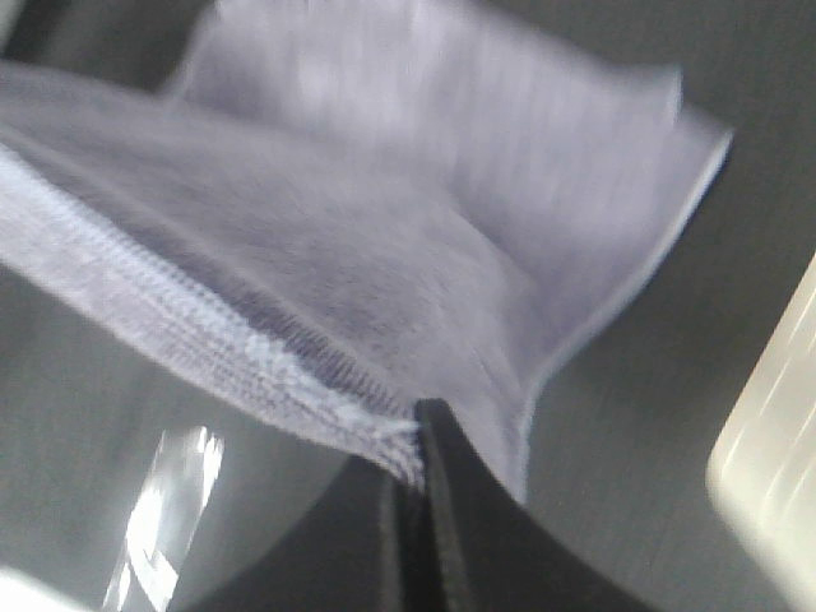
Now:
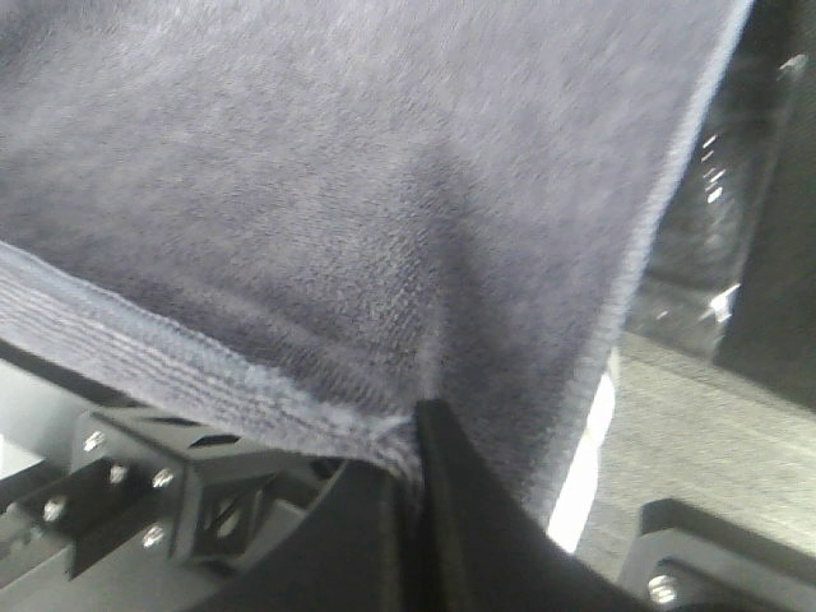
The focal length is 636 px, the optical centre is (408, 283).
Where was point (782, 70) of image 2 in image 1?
out of view
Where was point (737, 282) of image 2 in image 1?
out of view
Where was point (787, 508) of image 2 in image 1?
out of view
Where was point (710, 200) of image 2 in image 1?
out of view
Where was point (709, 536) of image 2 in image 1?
out of view
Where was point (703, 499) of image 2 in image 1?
out of view
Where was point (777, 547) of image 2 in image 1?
out of view
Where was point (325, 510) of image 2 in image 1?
on the gripper
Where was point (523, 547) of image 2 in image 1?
on the gripper
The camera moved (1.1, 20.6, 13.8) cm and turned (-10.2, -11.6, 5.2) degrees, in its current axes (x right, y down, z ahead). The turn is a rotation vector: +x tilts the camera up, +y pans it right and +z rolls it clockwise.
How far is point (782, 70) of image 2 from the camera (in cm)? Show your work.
In image 1: out of view, so can't triangulate
Estimated depth ≈ 24.7 cm
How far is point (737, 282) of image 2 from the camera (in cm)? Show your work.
In image 1: out of view, so can't triangulate
Estimated depth ≈ 26.6 cm
